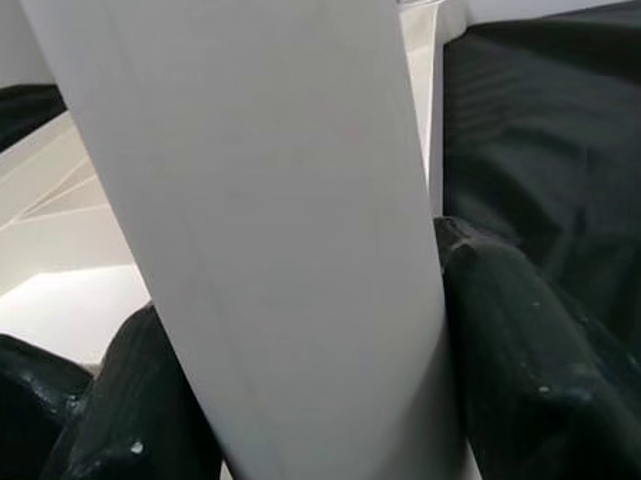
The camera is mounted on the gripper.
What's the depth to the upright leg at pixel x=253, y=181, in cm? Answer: approximately 5.7cm
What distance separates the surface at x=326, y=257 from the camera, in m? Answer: approximately 0.060m
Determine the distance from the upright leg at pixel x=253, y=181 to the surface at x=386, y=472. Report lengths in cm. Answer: approximately 4.0cm
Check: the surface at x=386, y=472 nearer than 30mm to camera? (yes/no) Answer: no
